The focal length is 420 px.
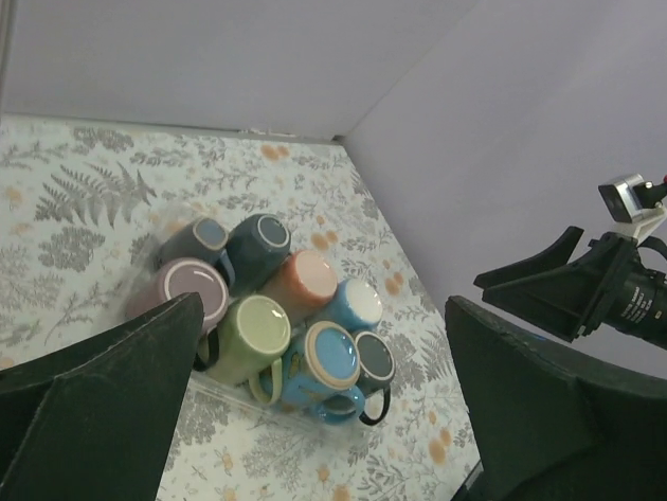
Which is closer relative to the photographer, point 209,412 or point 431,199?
point 209,412

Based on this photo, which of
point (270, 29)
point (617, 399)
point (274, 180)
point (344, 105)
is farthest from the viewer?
point (344, 105)

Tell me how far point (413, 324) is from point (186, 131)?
543 millimetres

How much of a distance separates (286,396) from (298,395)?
1.7 cm

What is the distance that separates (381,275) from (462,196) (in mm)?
242

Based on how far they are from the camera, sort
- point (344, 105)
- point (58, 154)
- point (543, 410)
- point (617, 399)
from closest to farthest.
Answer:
point (617, 399)
point (543, 410)
point (58, 154)
point (344, 105)

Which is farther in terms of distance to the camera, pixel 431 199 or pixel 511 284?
pixel 431 199

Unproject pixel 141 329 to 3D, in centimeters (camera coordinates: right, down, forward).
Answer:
(-4.8, 2.0, 10.3)

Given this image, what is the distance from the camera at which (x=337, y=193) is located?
0.881 meters

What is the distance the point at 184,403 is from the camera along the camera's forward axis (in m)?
0.461

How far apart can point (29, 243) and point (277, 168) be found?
1.450 ft

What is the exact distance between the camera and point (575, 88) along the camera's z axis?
0.723 meters

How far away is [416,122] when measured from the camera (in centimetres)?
91.3

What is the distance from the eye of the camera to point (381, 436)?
0.620 m

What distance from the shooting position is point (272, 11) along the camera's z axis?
58.7 cm

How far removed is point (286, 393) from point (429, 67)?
0.726 m

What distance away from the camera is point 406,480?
1.995 ft

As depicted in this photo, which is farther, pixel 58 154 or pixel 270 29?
pixel 270 29

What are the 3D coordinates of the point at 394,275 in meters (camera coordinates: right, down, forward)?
(0.125, 0.052, 0.861)

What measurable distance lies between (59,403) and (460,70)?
916mm

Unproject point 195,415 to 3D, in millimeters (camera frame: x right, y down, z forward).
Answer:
(-155, 186, 460)

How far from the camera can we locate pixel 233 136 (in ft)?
2.506

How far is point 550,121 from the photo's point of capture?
0.755 m
